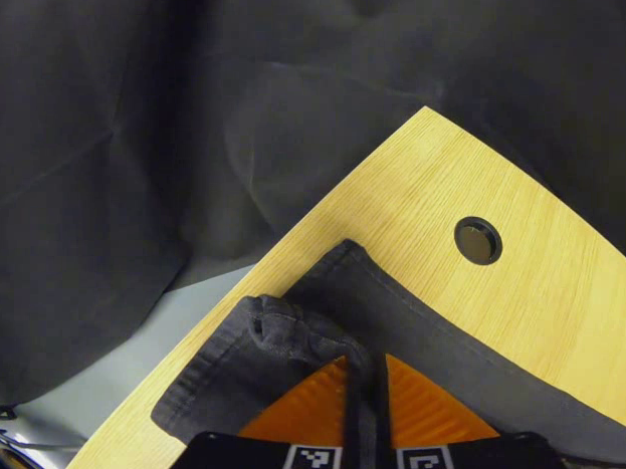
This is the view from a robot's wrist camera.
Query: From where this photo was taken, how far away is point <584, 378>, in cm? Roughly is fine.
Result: 19
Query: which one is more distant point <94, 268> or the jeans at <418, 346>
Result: point <94, 268>
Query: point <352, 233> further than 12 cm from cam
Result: yes
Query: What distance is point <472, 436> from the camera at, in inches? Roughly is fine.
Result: 3
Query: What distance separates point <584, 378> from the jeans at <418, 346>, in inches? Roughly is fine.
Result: 8
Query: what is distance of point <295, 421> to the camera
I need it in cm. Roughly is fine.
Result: 9
